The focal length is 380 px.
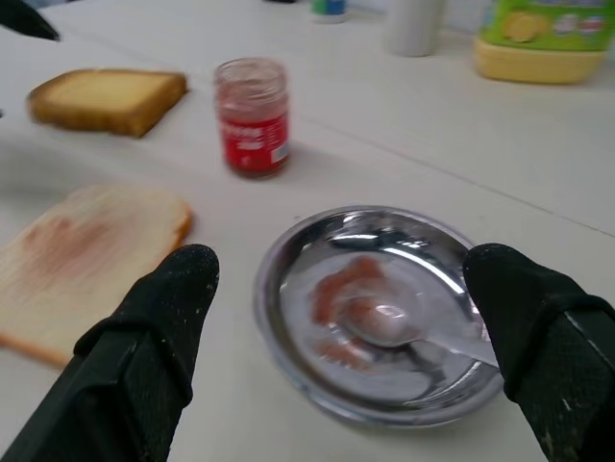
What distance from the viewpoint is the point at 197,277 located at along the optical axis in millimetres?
87

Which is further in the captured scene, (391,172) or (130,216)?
(391,172)

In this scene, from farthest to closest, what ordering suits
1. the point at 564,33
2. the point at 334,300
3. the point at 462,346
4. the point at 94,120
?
1. the point at 564,33
2. the point at 94,120
3. the point at 334,300
4. the point at 462,346

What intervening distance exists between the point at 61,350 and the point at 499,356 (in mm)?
207

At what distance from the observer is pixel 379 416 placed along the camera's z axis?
167 millimetres

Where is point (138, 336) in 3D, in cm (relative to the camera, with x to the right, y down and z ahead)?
(-2.7, 1.7, 6.3)

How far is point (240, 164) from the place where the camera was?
30.6 centimetres

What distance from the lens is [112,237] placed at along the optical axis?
246 mm

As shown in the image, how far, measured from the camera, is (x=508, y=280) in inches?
3.23

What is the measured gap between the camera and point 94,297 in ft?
0.698

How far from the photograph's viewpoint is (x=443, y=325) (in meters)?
0.204

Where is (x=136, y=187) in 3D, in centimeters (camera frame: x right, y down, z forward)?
(-12.2, -3.3, 27.9)

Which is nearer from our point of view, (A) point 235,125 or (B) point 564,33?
(A) point 235,125

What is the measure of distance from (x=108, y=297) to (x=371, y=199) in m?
0.190

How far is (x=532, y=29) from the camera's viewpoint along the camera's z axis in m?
0.427

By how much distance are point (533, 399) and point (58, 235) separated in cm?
27.0

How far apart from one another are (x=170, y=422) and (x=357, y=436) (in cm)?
12.4

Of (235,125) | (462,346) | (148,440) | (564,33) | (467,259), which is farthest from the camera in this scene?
(564,33)

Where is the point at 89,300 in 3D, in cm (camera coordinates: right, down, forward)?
(-11.9, 3.8, 21.2)

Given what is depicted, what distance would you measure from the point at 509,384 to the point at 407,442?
107 millimetres

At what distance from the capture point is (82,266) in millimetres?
229

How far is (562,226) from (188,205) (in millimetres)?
272

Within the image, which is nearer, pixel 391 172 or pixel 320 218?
pixel 320 218
